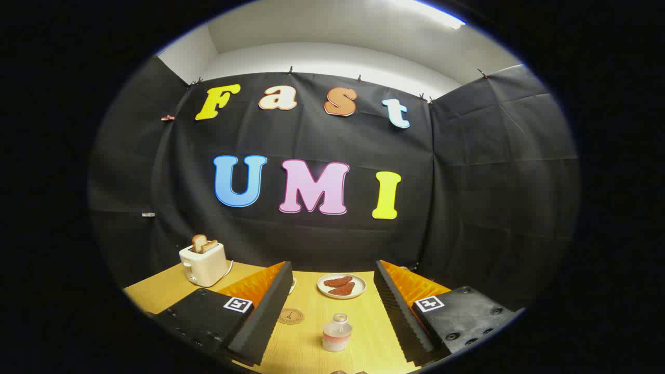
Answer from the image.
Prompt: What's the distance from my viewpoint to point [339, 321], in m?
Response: That's 0.26 metres.

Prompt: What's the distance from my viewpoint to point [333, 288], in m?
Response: That's 0.59 metres.

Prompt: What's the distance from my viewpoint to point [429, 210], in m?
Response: That's 0.96 metres.

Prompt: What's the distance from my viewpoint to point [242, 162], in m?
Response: That's 0.78 metres.

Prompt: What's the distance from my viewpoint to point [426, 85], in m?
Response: That's 1.02 metres.

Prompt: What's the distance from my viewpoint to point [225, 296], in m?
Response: That's 0.06 metres.

